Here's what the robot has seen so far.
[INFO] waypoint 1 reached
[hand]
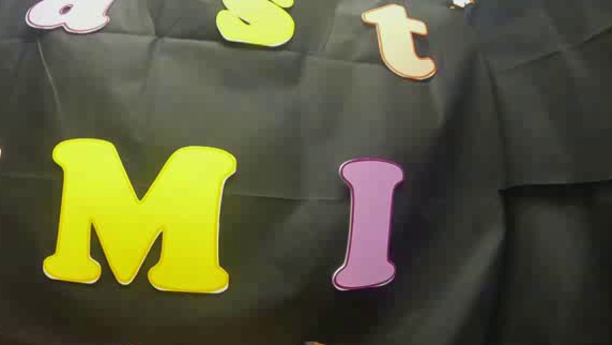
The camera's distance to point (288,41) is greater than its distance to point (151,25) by one hundred twenty-two millimetres.
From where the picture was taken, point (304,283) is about six hundred forty-eight millimetres away.
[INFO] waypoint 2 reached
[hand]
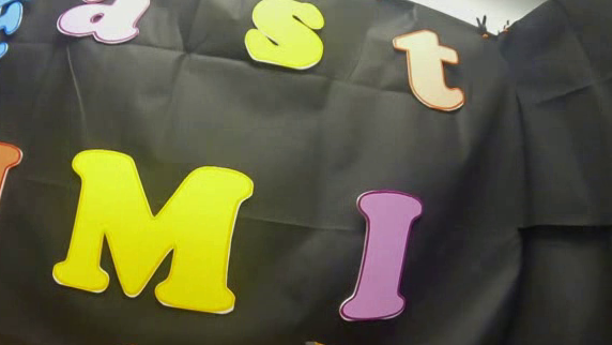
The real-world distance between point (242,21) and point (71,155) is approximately five hundred sixty-seven millimetres.
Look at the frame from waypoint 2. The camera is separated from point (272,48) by eight hundred three millimetres.
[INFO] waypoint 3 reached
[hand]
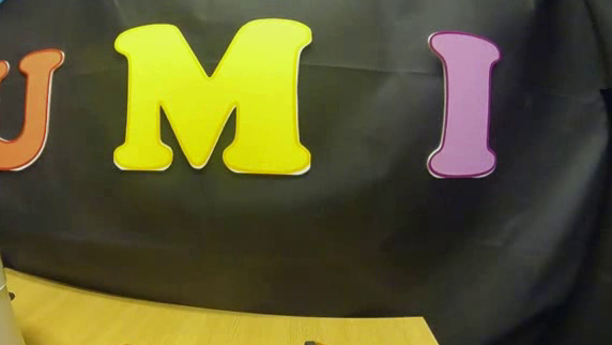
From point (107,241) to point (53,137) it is two hundred seventy-eight millimetres.
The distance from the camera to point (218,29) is five hundred fifty-eight millimetres.
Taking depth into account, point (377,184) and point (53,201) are six hundred sixty-one millimetres apart.
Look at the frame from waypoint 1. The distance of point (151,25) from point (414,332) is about one thousand fifty-four millimetres.
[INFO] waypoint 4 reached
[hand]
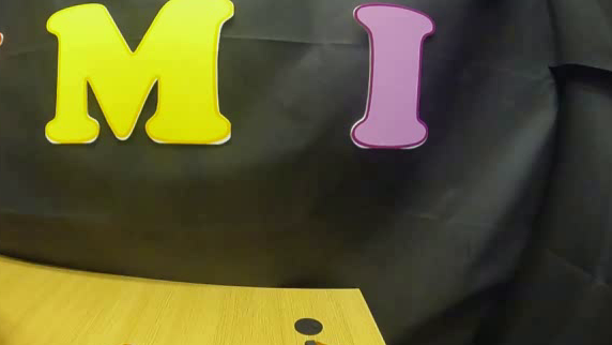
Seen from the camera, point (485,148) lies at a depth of six hundred seventy-one millimetres.
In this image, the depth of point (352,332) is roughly six hundred nine millimetres.
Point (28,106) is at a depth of four hundred ninety-five millimetres.
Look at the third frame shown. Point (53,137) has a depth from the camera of five hundred fifty-six millimetres.
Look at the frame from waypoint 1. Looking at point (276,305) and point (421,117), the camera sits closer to point (276,305).
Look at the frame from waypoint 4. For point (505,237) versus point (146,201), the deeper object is point (505,237).
